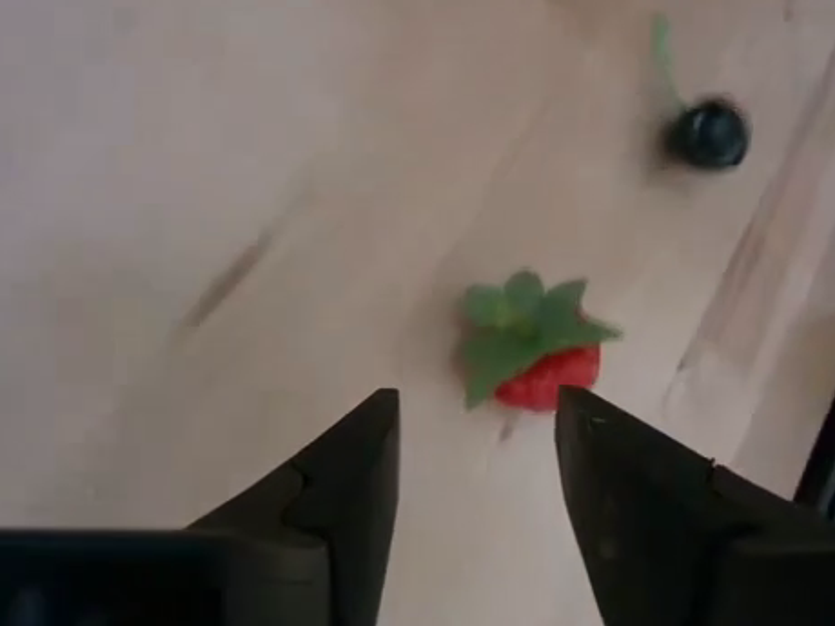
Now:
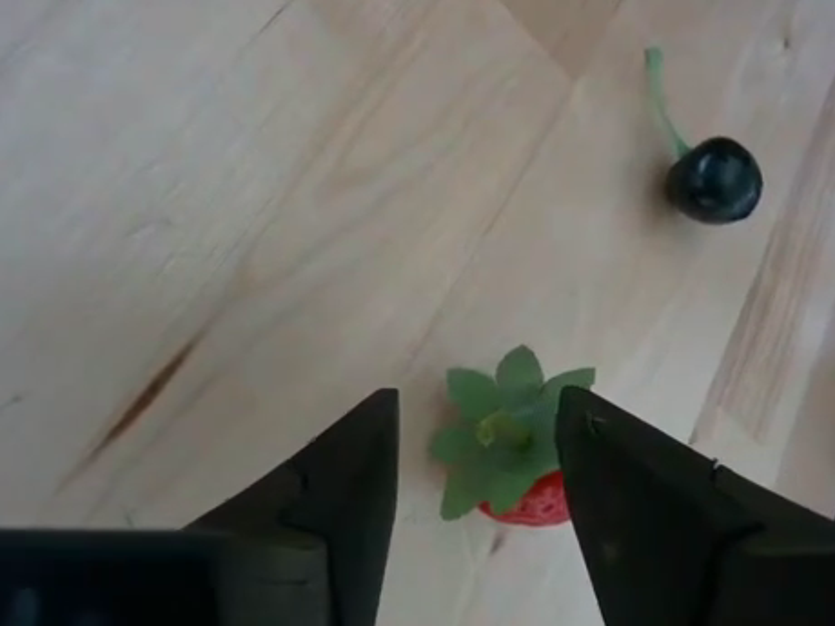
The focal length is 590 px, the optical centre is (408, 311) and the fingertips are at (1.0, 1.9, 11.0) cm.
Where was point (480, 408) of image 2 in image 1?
[492, 318]
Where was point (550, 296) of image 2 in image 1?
[558, 226]
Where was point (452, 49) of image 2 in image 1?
[480, 19]
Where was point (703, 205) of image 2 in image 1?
[698, 155]
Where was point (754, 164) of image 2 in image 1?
[744, 119]
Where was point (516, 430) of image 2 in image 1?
[525, 326]
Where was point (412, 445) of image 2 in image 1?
[438, 353]
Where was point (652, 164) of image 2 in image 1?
[655, 118]
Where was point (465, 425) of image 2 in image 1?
[481, 333]
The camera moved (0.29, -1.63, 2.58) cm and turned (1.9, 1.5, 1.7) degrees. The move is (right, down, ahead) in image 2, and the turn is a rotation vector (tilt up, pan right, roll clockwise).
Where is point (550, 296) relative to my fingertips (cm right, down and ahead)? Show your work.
In image 1: (558, 226)
Lens distortion: small
Corrected for the turn = (558, 226) rotated by (-1.9, -1.5, -1.7) degrees = (539, 242)
Shift in y = 242 - 296 = -54 px
Pixels from centre = 242 - 311 = -69 px
Depth = (focal length * move down - pixels from centre * move ahead) / shift = (590 * (-1.63) - (-69) * 2.58) / (-54) = (-961.7 - (-178.02)) / (-54) = -783.68 / (-54) = 14.5 cm
Right of the camera = (x - centre x) * depth / focal length = (550 - 408) * 14.5 / 590 = 3.5 cm
Down from the camera = (y - centre y) * depth / focal length = (296 - 311) * 14.5 / 590 = -0.4 cm
Offset = (right, down, depth) - fingertips = (3.5, -0.4, 14.5) - (1.0, 1.9, 11.0) = (2.5, -2.3, 3.5) cm
Would closing now pinch that exact spot? no
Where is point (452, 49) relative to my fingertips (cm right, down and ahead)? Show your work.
In image 1: (480, 19)
Lens distortion: small, but the shift is too small to rely on once the turn is undone
Depth by eye ~ 13.7 cm
Right of the camera = (x - centre x) * depth / focal length = (452 - 408) * 13.7 / 590 = 1.0 cm
Down from the camera = (y - centre y) * depth / focal length = (49 - 311) * 13.7 / 590 = -6.1 cm
Offset = (right, down, depth) - fingertips = (1.0, -6.1, 13.7) - (1.0, 1.9, 11.0) = (0.0, -8.0, 2.7) cm
Would closing now pinch that exact spot? no
